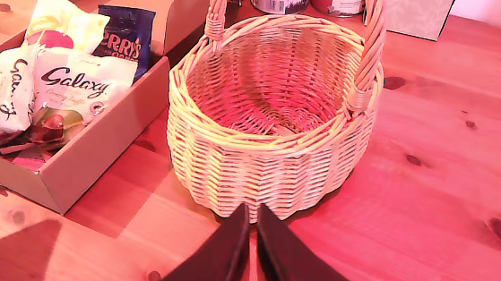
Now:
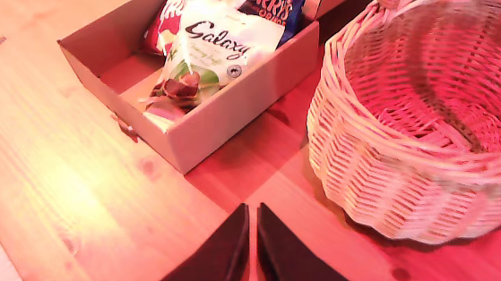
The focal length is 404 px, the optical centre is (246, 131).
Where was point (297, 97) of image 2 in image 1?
[159, 125]
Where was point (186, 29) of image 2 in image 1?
[42, 77]
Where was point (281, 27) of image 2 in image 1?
[134, 64]
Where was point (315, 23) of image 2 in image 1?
[165, 58]
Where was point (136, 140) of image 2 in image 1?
[4, 193]
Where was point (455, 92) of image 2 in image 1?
[285, 101]
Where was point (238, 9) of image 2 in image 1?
[92, 54]
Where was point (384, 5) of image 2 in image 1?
[212, 38]
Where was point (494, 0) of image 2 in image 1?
[292, 26]
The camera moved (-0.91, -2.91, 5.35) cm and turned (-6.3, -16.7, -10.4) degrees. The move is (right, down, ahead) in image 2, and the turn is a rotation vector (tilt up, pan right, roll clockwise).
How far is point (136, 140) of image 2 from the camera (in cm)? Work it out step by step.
Match in image 1: (4, 193)
Lens distortion: small
Without the rotation = (4, 193) rotated by (6.3, 16.7, 10.4) degrees = (142, 114)
Disparity in y = 114 − 140 = -26 px
Pixels from centre = 114 − 131 = -17 px
Depth = (focal length × move down − pixels from centre × move ahead) ÷ disparity = (404 × (-2.91) − (-17) × 5.35) ÷ (-26) = (-1175.64 − (-90.95)) ÷ (-26) = -1084.69 ÷ (-26) = 41.7 cm
